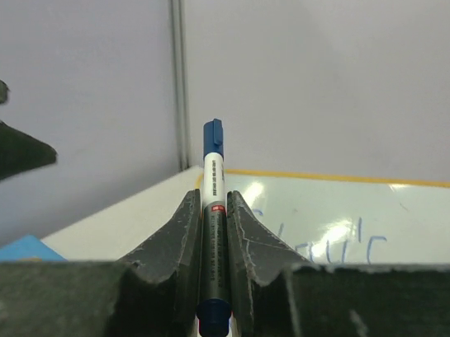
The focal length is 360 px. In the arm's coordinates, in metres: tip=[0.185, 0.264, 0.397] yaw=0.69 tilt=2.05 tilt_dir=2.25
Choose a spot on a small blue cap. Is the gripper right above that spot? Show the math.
Small blue cap: at (214, 126)
Where the gripper would land: (214, 202)
Gap right in the image ≈ -0.001 m
Gap up in the image ≈ 0.071 m
Image right, in the arm's axes = (cos(yaw), sin(yaw)) = (cos(0.69), sin(0.69)) = (0.771, 0.637)
Image up, in the arm's axes = (-sin(yaw), cos(yaw)) = (-0.637, 0.771)
Move = gap right × image right + gap up × image up = -0.001 × (0.771, 0.637) + 0.071 × (-0.637, 0.771) = (-0.046, 0.054) m
New position = tip + move = (0.185, 0.264) + (-0.046, 0.054) = (0.139, 0.318) m
Distance to move = √((-0.046)² + 0.054²) = 0.071 m
Lined up (within 0.02 m)? 0.071 ≥ 0.02, so no
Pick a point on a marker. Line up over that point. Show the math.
Marker: at (214, 283)
Where the gripper would land: (214, 202)
Gap right in the image ≈ 0.000 m
Gap up in the image ≈ -0.048 m
Image right, in the arm's axes = (cos(yaw), sin(yaw)) = (cos(0.69), sin(0.69)) = (0.771, 0.637)
Image up, in the arm's axes = (-sin(yaw), cos(yaw)) = (-0.637, 0.771)
Move = gap right × image right + gap up × image up = 0.000 × (0.771, 0.637) + (-0.048) × (-0.637, 0.771) = (0.031, -0.037) m
New position = tip + move = (0.185, 0.264) + (0.031, -0.037) = (0.216, 0.227) m
Distance to move = √(0.031² + (-0.037)²) = 0.048 m
Lined up already (within 0.02 m)? 0.048 ≥ 0.02, so no
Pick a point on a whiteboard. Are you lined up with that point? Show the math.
Whiteboard: at (352, 221)
Where the gripper would land: (214, 202)
Gap right in the image ≈ 0.165 m
Gap up in the image ≈ 0.249 m (measured in the arm's xy plane; from this camera angle, the point appears below the landing spot)
Image right, in the arm's axes = (cos(yaw), sin(yaw)) = (cos(0.69), sin(0.69)) = (0.771, 0.637)
Image up, in the arm's axes = (-sin(yaw), cos(yaw)) = (-0.637, 0.771)
Move = gap right × image right + gap up × image up = 0.165 × (0.771, 0.637) + 0.249 × (-0.637, 0.771) = (-0.031, 0.297) m
New position = tip + move = (0.185, 0.264) + (-0.031, 0.297) = (0.154, 0.561) m
Distance to move = √((-0.031)² + 0.297²) = 0.299 m
Lined up (within 0.02 m)? 0.299 ≥ 0.02, so no
